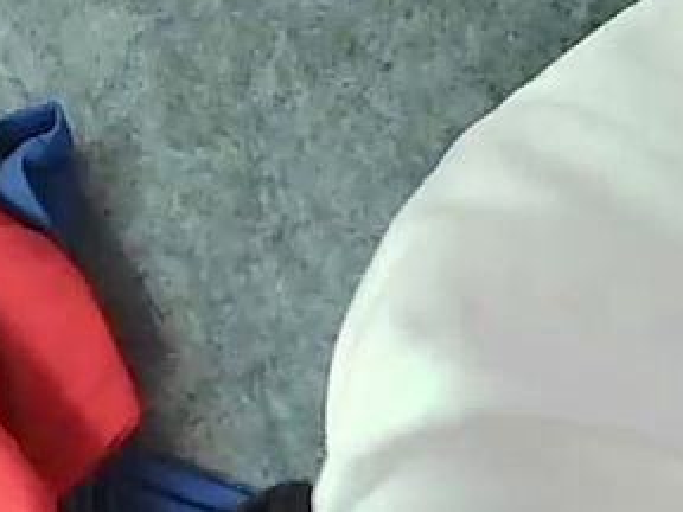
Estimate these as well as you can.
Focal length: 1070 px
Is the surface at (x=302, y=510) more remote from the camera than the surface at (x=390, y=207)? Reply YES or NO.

NO.

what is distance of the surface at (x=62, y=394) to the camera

It's 239 millimeters away.

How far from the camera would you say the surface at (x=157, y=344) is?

261 millimeters or so.

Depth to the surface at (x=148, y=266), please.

Approximately 260 millimeters.

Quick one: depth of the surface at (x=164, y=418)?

The camera is 261 millimeters from the surface at (x=164, y=418).

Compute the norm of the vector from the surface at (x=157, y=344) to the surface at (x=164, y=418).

I get 18 millimeters.

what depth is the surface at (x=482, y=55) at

Looks like 239 millimeters.

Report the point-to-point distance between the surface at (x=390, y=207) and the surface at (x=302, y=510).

I'd say 127 millimeters.

